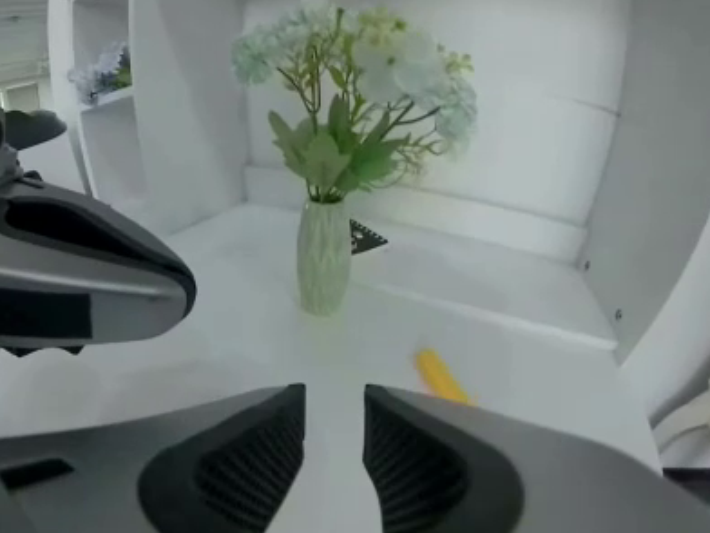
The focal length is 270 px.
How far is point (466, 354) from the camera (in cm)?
24.8
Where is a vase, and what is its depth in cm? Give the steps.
Pixel: (323, 256)
Edges: (297, 258), (350, 258)
Span in pixels = 350 − 297 = 53 px
Physical span ≈ 4.9 cm
Depth = focal length × physical span / span in pixels = 270 × 4.9 / 53 = 25.0 cm
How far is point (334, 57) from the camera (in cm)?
15.0
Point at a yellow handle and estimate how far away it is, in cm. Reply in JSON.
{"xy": [439, 376], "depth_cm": 21.6}
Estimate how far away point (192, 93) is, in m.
0.410
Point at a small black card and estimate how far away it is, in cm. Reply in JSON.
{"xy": [370, 240], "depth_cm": 40.1}
